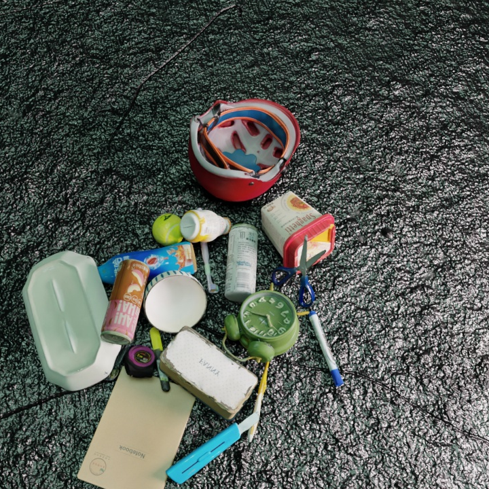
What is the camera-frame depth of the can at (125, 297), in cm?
110.9
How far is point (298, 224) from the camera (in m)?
1.156
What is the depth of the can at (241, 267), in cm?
120.7
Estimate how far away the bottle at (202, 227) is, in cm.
121.9
